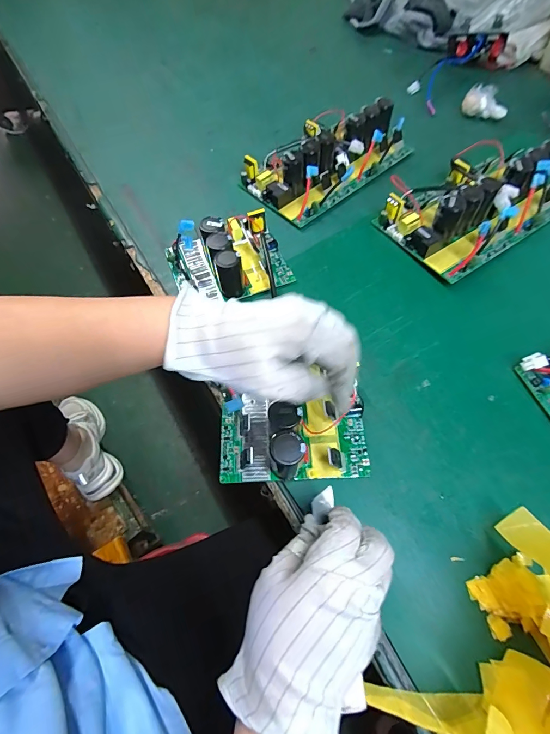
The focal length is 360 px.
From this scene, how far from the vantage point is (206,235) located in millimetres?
422

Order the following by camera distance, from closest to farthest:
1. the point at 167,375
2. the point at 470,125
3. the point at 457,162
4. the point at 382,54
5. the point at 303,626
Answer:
the point at 303,626
the point at 457,162
the point at 470,125
the point at 382,54
the point at 167,375

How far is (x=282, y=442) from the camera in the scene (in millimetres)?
296

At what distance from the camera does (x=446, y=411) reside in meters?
0.36

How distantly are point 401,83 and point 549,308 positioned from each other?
0.53m

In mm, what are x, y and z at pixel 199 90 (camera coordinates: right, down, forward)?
(-146, -534, 703)

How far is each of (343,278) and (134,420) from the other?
3.061 ft

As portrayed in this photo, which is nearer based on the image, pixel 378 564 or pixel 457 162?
pixel 378 564

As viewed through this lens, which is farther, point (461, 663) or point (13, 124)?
point (13, 124)

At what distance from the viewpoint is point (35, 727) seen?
0.696ft

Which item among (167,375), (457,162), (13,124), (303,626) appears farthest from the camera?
(13,124)

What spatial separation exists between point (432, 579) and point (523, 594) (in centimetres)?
6.2

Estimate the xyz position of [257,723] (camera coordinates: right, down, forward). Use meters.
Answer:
(-0.010, 0.199, 0.204)

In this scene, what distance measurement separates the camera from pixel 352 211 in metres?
0.51

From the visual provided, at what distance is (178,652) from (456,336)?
477 mm

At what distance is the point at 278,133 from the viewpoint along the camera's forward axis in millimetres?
611

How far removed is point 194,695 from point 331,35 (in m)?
1.18

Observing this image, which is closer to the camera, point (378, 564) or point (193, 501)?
point (378, 564)

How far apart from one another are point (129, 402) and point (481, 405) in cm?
107.4

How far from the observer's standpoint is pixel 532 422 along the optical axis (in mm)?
352

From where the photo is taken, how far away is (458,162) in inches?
19.48

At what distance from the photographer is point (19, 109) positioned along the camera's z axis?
6.451 feet

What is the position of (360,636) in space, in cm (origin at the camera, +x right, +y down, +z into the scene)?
(5.3, 16.6, 22.4)
